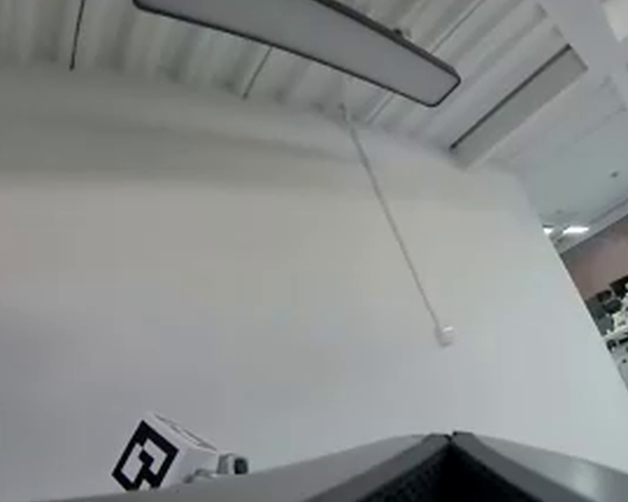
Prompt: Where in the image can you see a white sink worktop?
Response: can't see any white sink worktop

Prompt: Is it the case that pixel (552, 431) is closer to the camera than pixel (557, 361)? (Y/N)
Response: Y

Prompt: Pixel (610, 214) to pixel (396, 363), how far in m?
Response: approximately 5.21 m

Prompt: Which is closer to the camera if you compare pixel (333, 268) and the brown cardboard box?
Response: no brown cardboard box in view

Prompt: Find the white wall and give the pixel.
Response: (180, 254)

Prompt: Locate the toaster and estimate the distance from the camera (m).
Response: toaster not visible

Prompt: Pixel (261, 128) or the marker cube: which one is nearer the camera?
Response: the marker cube

